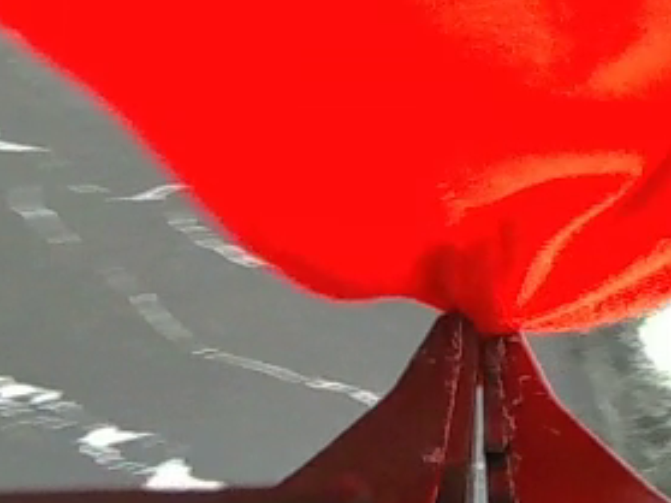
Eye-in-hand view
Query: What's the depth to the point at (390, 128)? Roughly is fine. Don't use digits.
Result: thirteen centimetres
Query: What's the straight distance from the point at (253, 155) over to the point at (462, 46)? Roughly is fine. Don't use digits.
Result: three centimetres
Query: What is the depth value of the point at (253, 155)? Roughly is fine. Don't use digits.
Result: thirteen centimetres
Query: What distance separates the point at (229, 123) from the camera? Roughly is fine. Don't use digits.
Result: thirteen centimetres
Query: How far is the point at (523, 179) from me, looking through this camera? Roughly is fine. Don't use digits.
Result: thirteen centimetres
